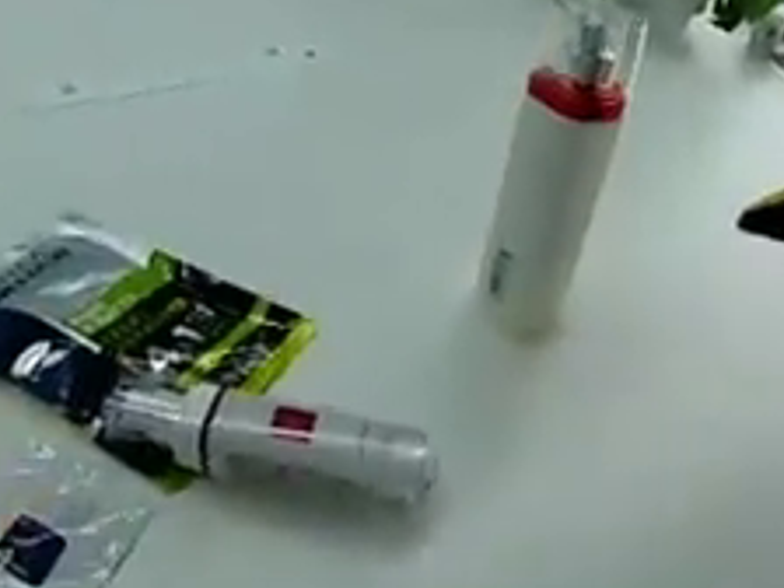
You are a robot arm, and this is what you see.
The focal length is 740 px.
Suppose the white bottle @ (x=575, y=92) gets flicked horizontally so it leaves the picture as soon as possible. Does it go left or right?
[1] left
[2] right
2
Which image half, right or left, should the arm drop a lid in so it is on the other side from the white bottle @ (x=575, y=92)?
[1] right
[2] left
2
